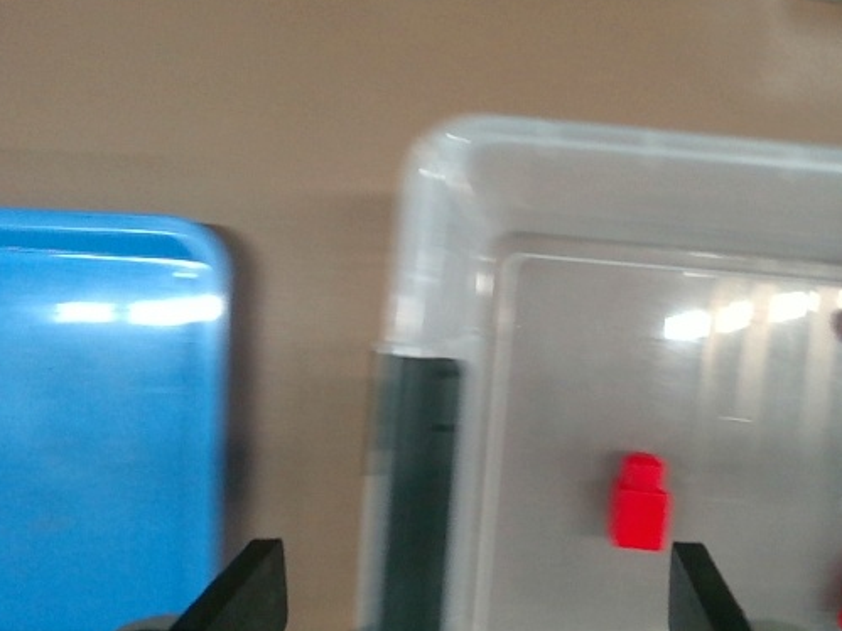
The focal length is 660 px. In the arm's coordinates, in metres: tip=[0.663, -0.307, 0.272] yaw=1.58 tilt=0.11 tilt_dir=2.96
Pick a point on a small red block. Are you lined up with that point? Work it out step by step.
Small red block: at (638, 501)
Going straight down, the gripper lands at: (495, 435)
Offset right in the picture: about 0.088 m
Offset up in the picture: about -0.037 m
Picture right, in the arm's axes = (cos(yaw), sin(yaw)) = (cos(1.58), sin(1.58)) = (-0.009, 1.000)
Picture up, in the arm's axes = (-sin(yaw), cos(yaw)) = (-1.000, -0.009)
Move = offset right * picture right + offset up * picture up = 0.088 * (-0.009, 1.000) + (-0.037) * (-1.000, -0.009) = (0.036, 0.088) m
New position = tip + move = (0.663, -0.307) + (0.036, 0.088) = (0.699, -0.219) m
Length of the move = sqrt(0.036^2 + 0.088^2) = 0.095 m
Lined up (within 0.02 m)? 0.095 >= 0.02, so no
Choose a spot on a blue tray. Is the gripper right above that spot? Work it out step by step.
Blue tray: at (98, 309)
Going straight down, the gripper lands at: (495, 435)
Offset right in the picture: about -0.265 m
Offset up in the picture: about 0.088 m
Picture right, in the arm's axes = (cos(yaw), sin(yaw)) = (cos(1.58), sin(1.58)) = (-0.009, 1.000)
Picture up, in the arm's axes = (-sin(yaw), cos(yaw)) = (-1.000, -0.009)
Move = offset right * picture right + offset up * picture up = -0.265 * (-0.009, 1.000) + 0.088 * (-1.000, -0.009) = (-0.086, -0.266) m
New position = tip + move = (0.663, -0.307) + (-0.086, -0.266) = (0.577, -0.573) m
Length of the move = sqrt((-0.086)^2 + (-0.266)^2) = 0.280 m
Lined up (within 0.02 m)? 0.280 >= 0.02, so no
